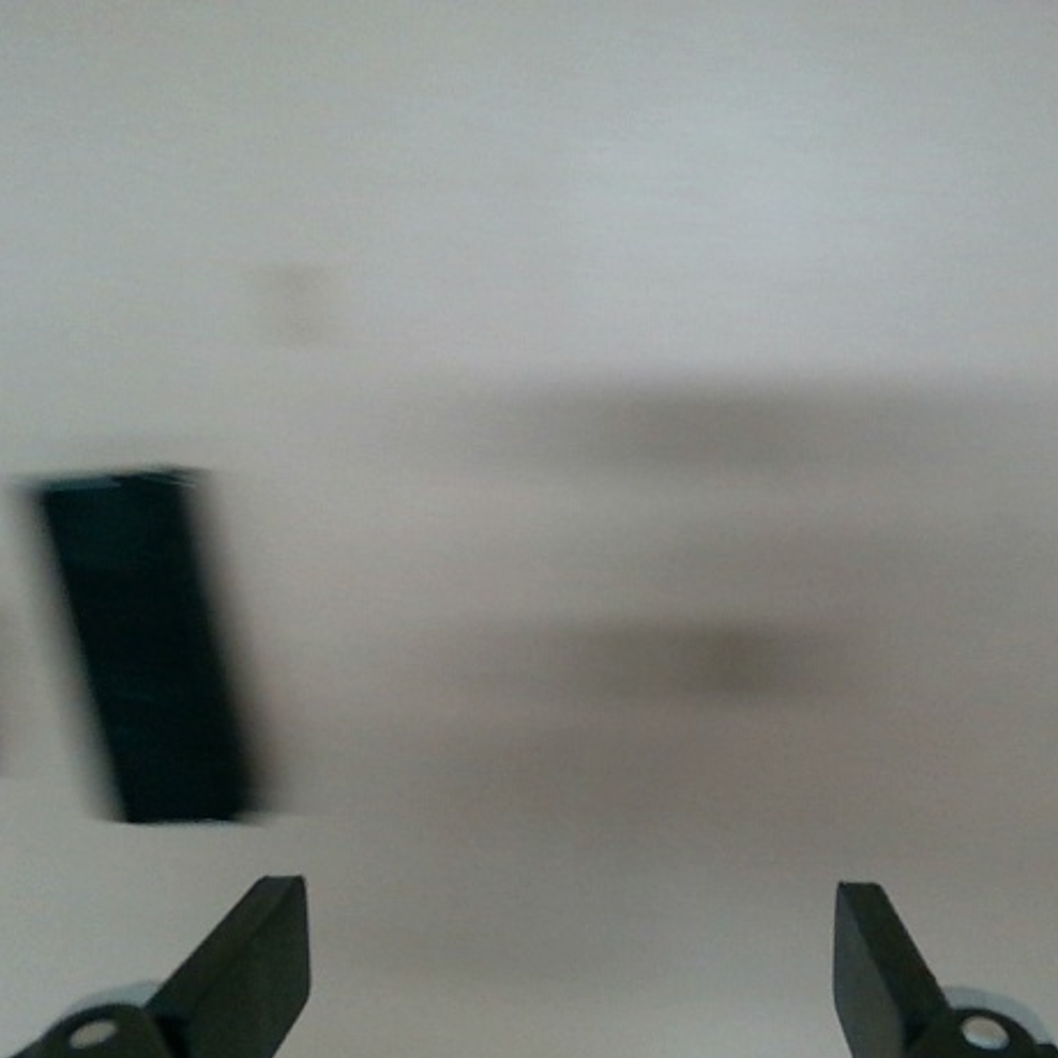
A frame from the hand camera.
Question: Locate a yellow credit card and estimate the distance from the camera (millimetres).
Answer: I can't find the yellow credit card in this picture.

